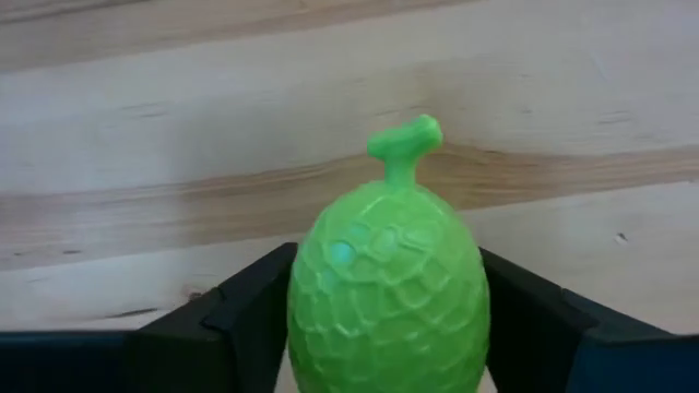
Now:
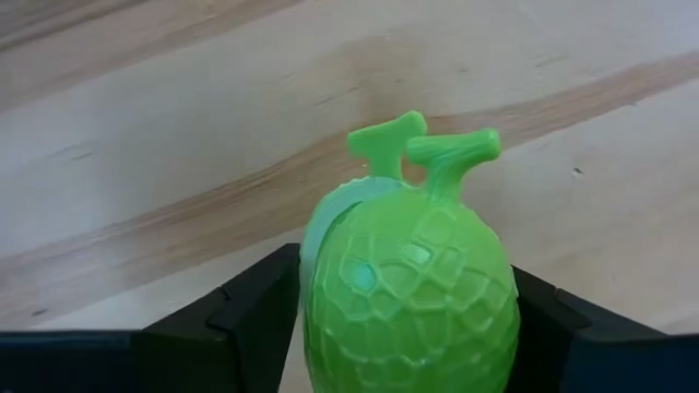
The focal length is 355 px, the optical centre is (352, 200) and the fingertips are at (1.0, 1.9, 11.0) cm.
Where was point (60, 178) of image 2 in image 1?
[129, 131]
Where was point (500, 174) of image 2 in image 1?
[542, 222]
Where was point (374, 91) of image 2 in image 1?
[435, 113]
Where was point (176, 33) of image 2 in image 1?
[268, 20]
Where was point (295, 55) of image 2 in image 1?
[370, 64]
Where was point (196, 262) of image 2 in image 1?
[232, 238]
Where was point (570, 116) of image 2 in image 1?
[626, 179]
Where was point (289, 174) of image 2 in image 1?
[338, 174]
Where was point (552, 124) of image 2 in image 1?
[605, 184]
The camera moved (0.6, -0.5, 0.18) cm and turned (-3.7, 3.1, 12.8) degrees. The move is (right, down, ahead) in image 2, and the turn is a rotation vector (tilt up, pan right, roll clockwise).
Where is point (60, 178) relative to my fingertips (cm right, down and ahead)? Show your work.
Same point in image 1: (129, 131)
Lens distortion: small
Without the rotation = (129, 131) rotated by (3.7, -3.1, -12.8) degrees = (86, 160)
Disparity in x = 86 − 60 = 26 px
Pixels from centre = 86 − 352 = -266 px
Depth = (focal length × move right − pixels from centre × move ahead) / disparity = (355 × 0.6 − (-266) × 0.18) / 26 = (213 − (-47.88)) / 26 = 260.88 / 26 = 10.0 cm
Right of the camera = (x − centre x) × depth / focal length = (60 − 352) × 10.0 / 355 = -8.2 cm
Down from the camera = (y − centre y) × depth / focal length = (178 − 200) × 10.0 / 355 = -0.6 cm
From the fingertips = (right, down, depth) − fingertips = (-8.2, -0.6, 10.0) − (1.0, 1.9, 11.0) = (-9.2, -2.5, -1.0) cm
Between the fingers? no
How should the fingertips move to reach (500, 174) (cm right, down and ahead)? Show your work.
Same point in image 1: (542, 222)
Lens distortion: small
Without the rotation = (542, 222) rotated by (3.7, -3.1, -12.8) degrees = (516, 159)
Disparity in x = 516 − 500 = 16 px
Pixels from centre = 516 − 352 = 164 px
Depth = (focal length × move right − pixels from centre × move ahead) / disparity = (355 × 0.6 − 164 × 0.18) / 16 = (213 − 29.52) / 16 = 183.48 / 16 = 11.5 cm
Right of the camera = (x − centre x) × depth / focal length = (500 − 352) × 11.5 / 355 = 4.8 cm
Down from the camera = (y − centre y) × depth / focal length = (174 − 200) × 11.5 / 355 = -0.8 cm
From the fingertips = (right, down, depth) − fingertips = (4.8, -0.8, 11.5) − (1.0, 1.9, 11.0) = (3.8, -2.7, 0.5) cm
Between the fingers? no
